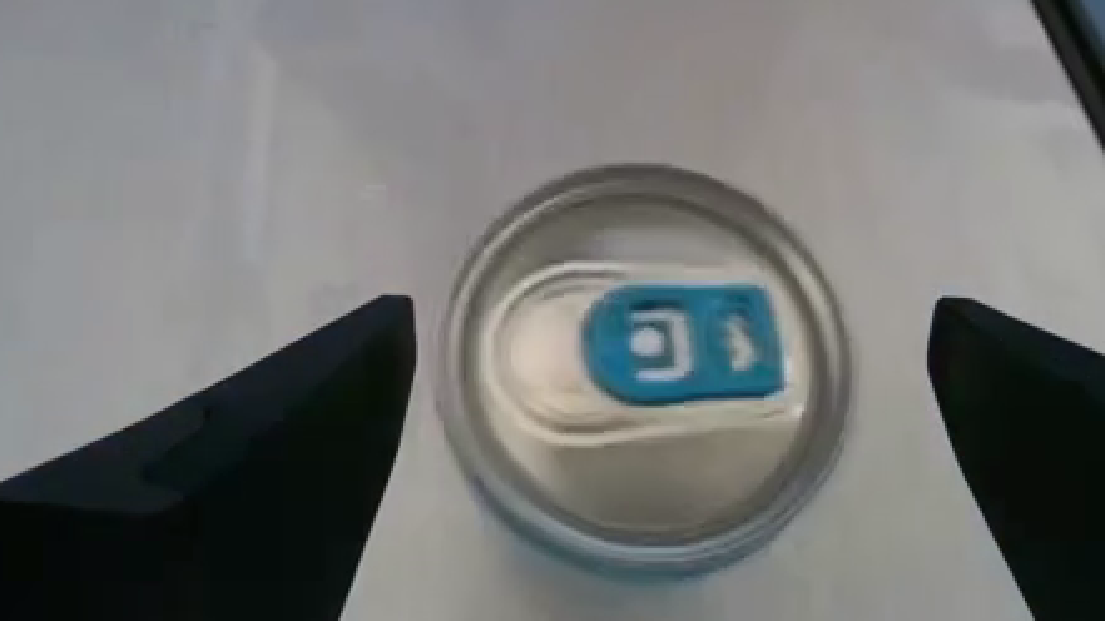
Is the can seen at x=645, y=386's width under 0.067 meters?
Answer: No
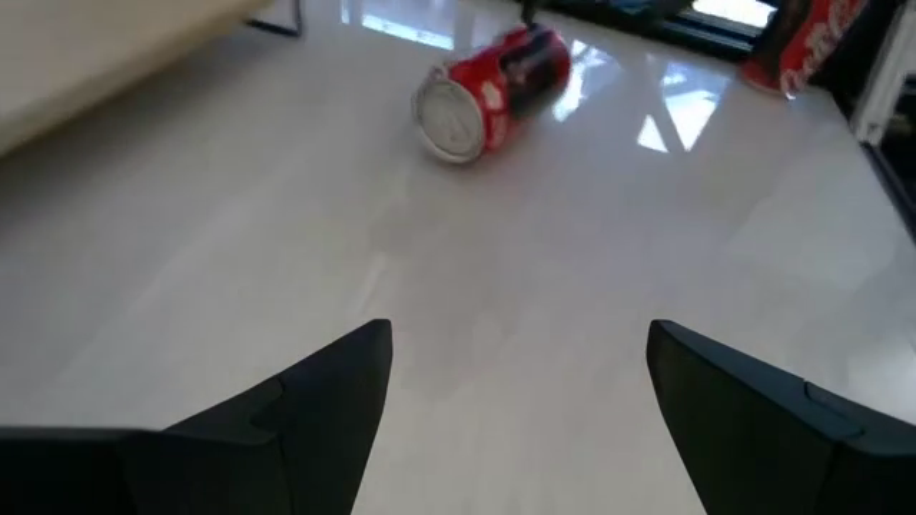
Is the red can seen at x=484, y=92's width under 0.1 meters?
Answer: Yes
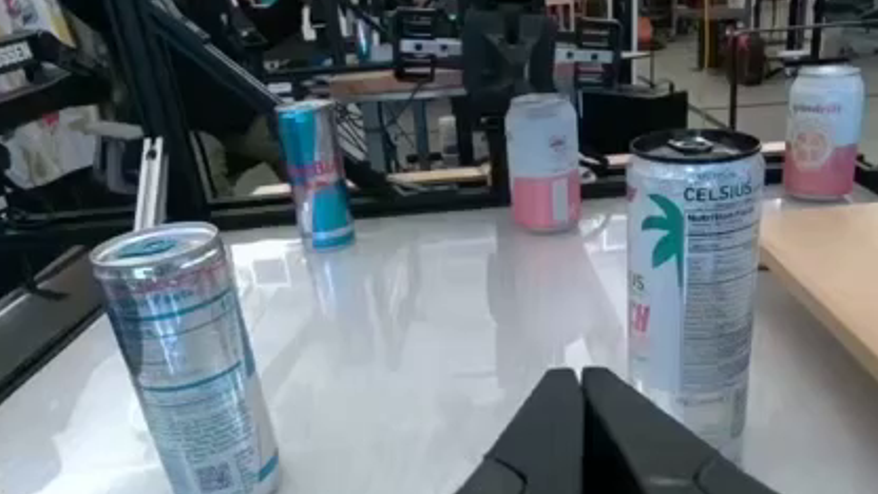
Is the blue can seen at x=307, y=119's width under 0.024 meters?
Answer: No
